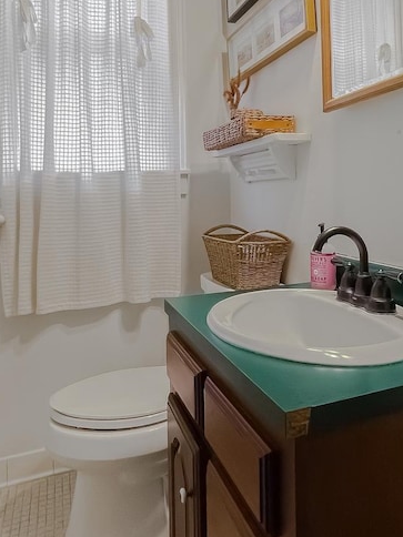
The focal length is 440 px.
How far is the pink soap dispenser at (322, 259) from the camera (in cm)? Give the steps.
Endpoints: (321, 224), (323, 290)
Actual span: about 17.1 cm
Span in pixels = sqrt((323 - 321)^2 + (290 - 224)^2) = 66 px
Depth = focal length * actual span / span in pixels = 440 * 17.1 / 66 = 114.0 cm
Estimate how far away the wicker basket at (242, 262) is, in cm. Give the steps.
Endpoints: (204, 245), (292, 245)
Actual span: about 29.9 cm
Span in pixels = 292 - 204 = 88 px
Depth = focal length * actual span / span in pixels = 440 * 29.9 / 88 = 149.5 cm
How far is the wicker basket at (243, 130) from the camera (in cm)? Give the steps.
Endpoints: (203, 139), (293, 116)
Actual span: about 30.8 cm
Span in pixels = sqrt((293 - 203)^2 + (139 - 116)^2) = 93 px
Depth = focal length * actual span / span in pixels = 440 * 30.8 / 93 = 145.7 cm
